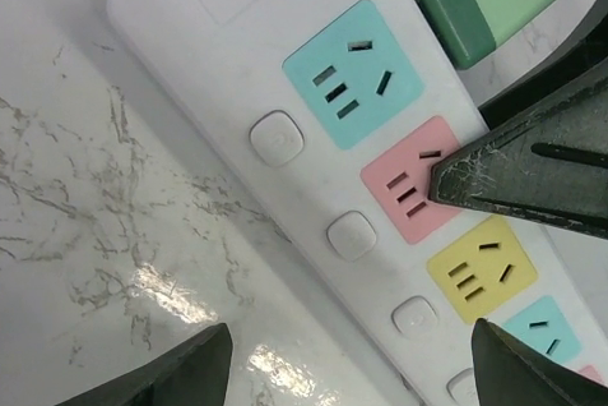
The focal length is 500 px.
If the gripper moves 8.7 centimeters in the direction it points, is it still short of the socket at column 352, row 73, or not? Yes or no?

No.

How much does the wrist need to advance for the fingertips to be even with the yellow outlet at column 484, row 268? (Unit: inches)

1.6 inches.

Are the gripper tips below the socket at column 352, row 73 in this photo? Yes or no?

Yes.

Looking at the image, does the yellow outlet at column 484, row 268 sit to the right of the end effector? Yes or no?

Yes.

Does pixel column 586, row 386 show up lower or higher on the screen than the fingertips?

Lower.

